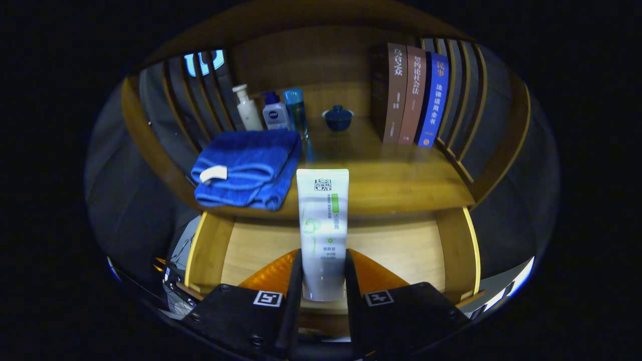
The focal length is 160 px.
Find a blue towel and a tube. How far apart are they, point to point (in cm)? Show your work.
Blue towel: at (246, 168), depth: about 22.8 cm
Tube: at (323, 225), depth: about 12.5 cm
Difference across the image: about 13.6 cm
Depth difference = 22.8 - 12.5 = 10.3 cm
Total distance = sqrt(difference across the image^2 + depth difference^2) = sqrt(13.6^2 + 10.3^2) = 17.1 cm
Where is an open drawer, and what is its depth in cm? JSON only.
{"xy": [401, 250], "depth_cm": 28.8}
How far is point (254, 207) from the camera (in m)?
0.24
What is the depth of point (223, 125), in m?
0.33
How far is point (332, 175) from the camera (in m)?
0.12
